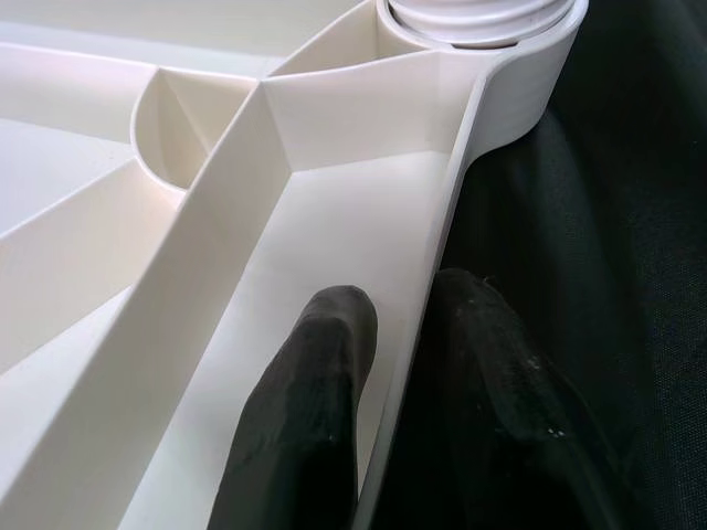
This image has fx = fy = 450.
> Could you work out the distance between pixel column 196, row 135 and pixel column 27, row 123 in centimetres? Leave out the unit.
10.6
> Next: pixel column 196, row 135 or pixel column 40, row 361, which is closer to the camera?
pixel column 40, row 361
> How far is pixel column 233, row 173 located from pixel column 20, row 494 in centimetres? Leave out the unit.
9.1
> Report the depth value at pixel column 233, row 173. (in centimetres) Leave out the unit.
13.6
